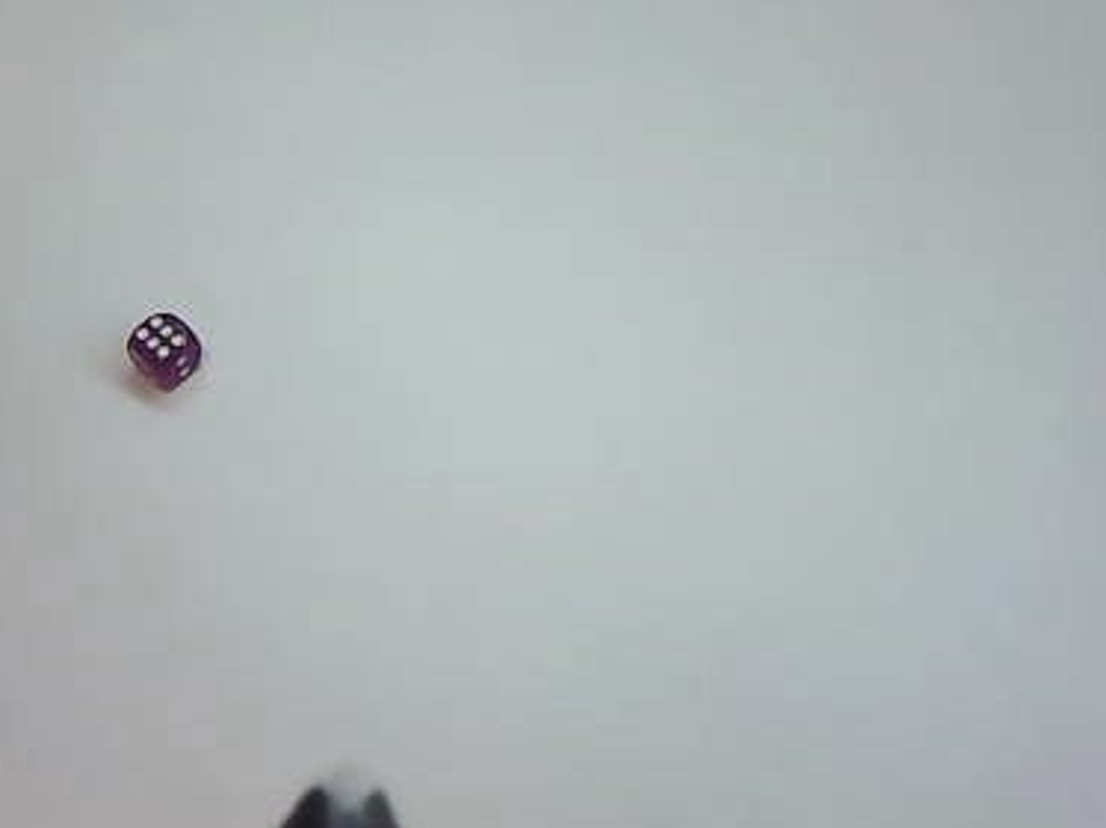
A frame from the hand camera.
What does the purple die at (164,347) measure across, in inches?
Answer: 0.7 in.
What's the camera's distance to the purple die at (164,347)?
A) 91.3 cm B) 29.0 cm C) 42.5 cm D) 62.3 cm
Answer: B
